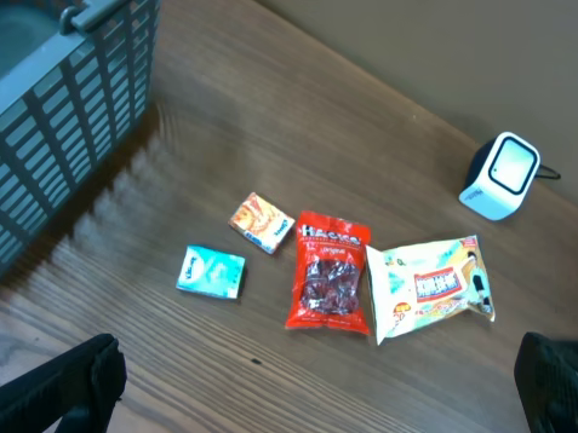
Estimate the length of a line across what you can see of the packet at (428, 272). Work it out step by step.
Physical size ≈ 11.4 cm
Opposite edges: (425, 243), (434, 320)
Size in the image = √((434 − 425)² + (320 − 243)²) = 78 px
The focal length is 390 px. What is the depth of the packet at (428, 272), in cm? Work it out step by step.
Depth = focal length × physical size / size in the image = 390 × 11.4 / 78 = 57.0 cm
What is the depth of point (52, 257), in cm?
46.1
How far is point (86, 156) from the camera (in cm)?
43.1
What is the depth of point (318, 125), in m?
0.639
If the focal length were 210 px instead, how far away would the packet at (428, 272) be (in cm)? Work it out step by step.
Depth = focal length × physical size / size in the image = 210 × 11.4 / 78 = 30.7 cm
